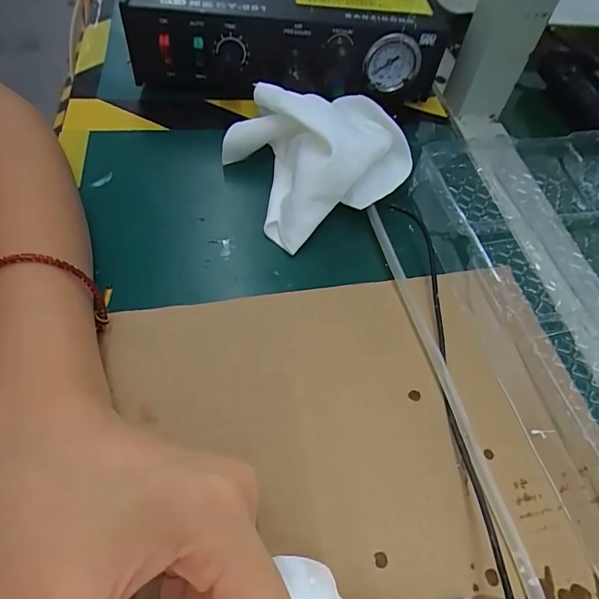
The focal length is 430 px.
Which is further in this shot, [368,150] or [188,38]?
[188,38]

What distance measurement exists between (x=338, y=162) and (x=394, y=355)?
0.380ft

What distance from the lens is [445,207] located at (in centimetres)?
29.4

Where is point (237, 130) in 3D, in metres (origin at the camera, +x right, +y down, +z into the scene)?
(-0.043, -0.117, 0.297)

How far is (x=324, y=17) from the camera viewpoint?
31.1cm

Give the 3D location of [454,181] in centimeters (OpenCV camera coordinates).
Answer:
(11.1, -8.5, 30.8)

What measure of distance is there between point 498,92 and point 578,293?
0.181 m

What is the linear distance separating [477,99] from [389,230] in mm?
159

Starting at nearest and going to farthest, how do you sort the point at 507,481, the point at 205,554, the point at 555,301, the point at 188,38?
the point at 205,554, the point at 507,481, the point at 555,301, the point at 188,38

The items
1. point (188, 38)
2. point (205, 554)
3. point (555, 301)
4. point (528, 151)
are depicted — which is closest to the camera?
point (205, 554)

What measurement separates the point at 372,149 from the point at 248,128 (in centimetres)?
9.0

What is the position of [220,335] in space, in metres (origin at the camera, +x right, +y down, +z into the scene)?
(-0.042, 0.020, 0.232)

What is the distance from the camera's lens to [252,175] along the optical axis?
12.10 inches

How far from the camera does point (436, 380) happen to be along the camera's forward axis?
22.1 centimetres

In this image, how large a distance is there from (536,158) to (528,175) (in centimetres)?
1.7

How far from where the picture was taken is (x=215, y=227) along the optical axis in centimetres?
26.9

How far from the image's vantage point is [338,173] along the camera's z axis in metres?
0.256

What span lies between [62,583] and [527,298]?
0.253 metres

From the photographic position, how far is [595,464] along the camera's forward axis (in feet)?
0.671

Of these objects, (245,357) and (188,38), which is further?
(188,38)

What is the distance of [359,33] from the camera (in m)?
0.328

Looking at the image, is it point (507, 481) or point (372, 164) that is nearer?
point (507, 481)

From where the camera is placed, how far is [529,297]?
0.831 ft
